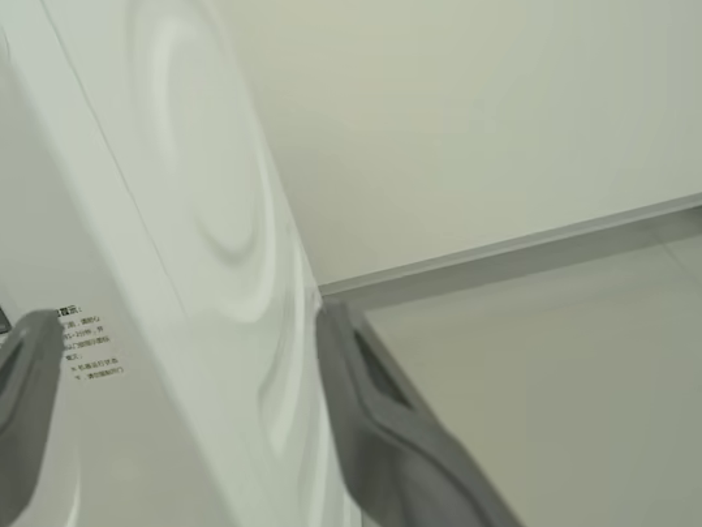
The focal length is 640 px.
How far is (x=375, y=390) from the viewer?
0.097 m

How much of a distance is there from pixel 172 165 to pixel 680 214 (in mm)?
921

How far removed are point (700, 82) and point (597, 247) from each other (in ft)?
0.875

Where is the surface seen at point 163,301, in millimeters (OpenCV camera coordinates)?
(-98, 21, 332)

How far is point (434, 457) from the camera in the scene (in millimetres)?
84

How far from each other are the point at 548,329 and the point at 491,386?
0.126 m

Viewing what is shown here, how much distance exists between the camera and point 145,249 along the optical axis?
12.83 inches

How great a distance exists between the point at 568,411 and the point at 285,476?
0.442m

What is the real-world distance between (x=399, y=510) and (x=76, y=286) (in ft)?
0.831

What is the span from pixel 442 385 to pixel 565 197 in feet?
1.047

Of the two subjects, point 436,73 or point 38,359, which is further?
point 436,73

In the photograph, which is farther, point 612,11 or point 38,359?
point 612,11

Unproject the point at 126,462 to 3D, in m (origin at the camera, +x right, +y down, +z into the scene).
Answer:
(-0.126, 0.115, 0.356)

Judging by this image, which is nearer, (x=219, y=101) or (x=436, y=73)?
(x=219, y=101)

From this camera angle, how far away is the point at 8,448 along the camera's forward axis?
0.081 meters

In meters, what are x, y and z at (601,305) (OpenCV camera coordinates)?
(0.323, 0.056, 0.966)

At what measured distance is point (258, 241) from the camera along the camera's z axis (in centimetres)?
55.2

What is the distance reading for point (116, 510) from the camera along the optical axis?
0.377m

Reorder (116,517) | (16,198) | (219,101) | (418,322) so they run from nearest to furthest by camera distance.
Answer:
(16,198), (116,517), (219,101), (418,322)

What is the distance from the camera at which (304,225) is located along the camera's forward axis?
97.3 centimetres

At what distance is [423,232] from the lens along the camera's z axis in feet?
3.278

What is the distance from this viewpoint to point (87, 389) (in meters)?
0.327

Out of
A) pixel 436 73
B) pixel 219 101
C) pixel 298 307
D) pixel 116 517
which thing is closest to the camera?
pixel 116 517
